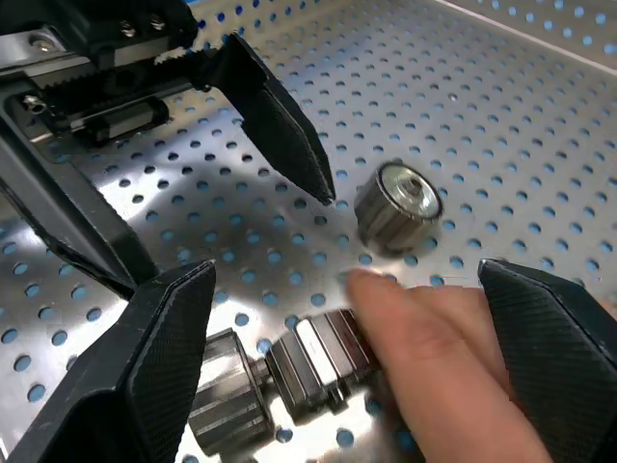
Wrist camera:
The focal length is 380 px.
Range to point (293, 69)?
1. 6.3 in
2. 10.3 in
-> 2.
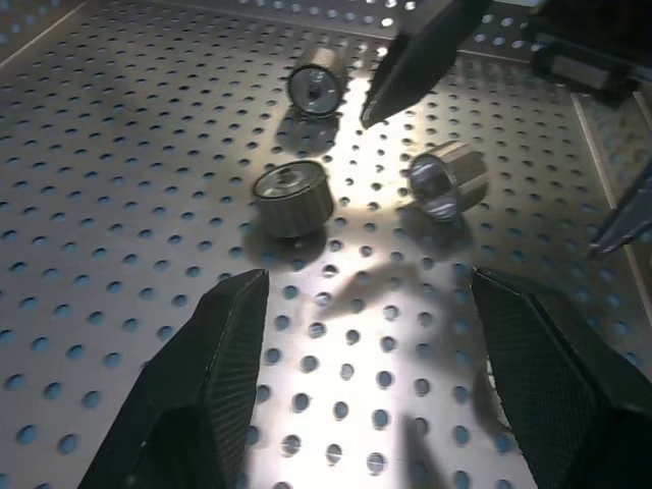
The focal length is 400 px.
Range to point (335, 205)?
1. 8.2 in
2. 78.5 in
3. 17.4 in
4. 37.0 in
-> 1.
